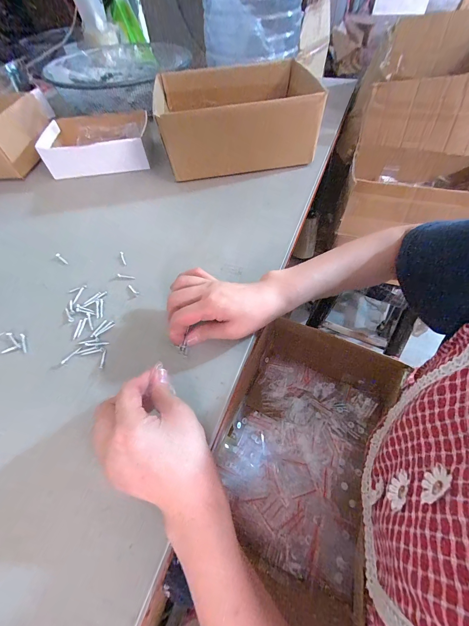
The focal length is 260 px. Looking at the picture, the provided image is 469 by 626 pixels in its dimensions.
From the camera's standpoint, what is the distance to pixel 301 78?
2.001 feet

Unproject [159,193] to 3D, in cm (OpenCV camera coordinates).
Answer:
(-15.5, -24.5, 54.1)

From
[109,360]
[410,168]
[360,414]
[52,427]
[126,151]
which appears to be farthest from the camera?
[410,168]

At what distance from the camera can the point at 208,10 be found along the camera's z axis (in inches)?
23.03

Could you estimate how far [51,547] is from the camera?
0.770 ft

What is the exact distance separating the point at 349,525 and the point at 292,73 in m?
0.886

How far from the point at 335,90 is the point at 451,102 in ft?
1.308

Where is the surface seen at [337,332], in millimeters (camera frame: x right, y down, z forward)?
(409, 79, 1040)

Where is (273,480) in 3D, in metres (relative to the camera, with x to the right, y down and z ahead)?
(0.061, 0.259, 0.404)

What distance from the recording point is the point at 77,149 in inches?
21.94

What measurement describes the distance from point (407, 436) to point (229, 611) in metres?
0.195

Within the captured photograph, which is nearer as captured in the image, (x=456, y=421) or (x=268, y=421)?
(x=456, y=421)

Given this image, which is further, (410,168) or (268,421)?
(410,168)

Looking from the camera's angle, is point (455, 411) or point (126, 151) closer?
point (455, 411)

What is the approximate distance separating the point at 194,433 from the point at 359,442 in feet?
1.101

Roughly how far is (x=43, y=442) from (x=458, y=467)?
376 millimetres

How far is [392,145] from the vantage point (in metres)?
0.667

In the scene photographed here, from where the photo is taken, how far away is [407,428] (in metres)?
0.234

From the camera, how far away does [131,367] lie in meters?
0.331

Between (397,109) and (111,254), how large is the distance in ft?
2.386

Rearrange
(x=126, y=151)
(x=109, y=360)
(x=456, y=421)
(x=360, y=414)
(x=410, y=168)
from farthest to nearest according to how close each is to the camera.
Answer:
(x=410, y=168), (x=126, y=151), (x=360, y=414), (x=109, y=360), (x=456, y=421)

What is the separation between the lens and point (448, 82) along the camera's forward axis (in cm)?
57.7

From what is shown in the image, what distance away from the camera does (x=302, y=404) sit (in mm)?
475
